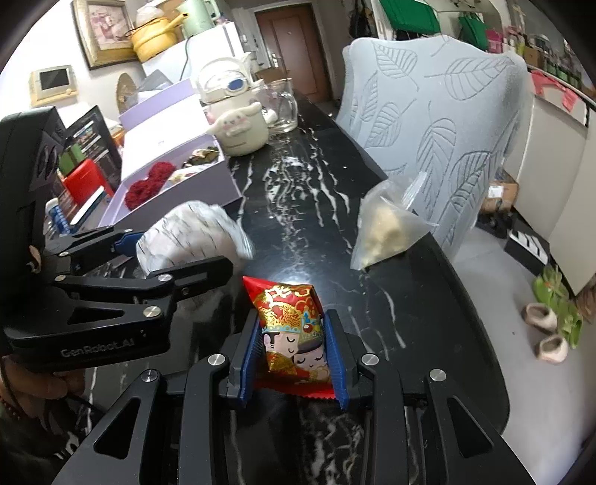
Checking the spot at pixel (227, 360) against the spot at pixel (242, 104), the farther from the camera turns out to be the spot at pixel (242, 104).
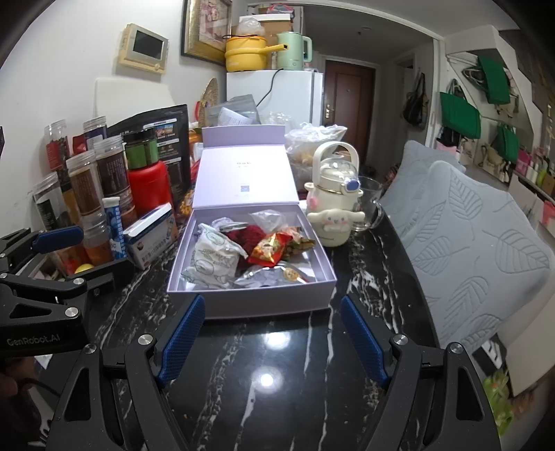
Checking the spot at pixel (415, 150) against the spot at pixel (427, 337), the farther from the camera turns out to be the spot at pixel (415, 150).
